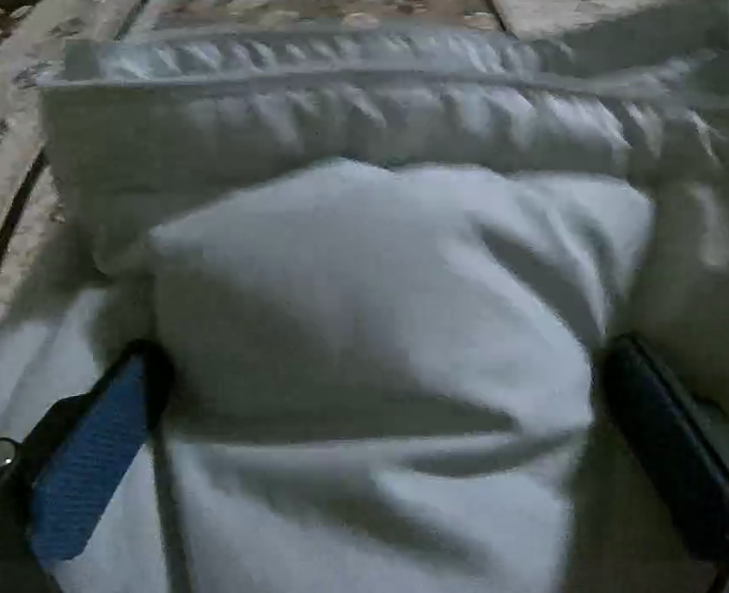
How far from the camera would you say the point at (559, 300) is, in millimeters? 106
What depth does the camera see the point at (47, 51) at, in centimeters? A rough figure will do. 53
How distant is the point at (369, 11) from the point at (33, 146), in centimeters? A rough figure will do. 40
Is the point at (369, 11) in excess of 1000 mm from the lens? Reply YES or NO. NO.
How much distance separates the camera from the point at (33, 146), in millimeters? 427
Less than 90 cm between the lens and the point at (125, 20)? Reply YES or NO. YES.
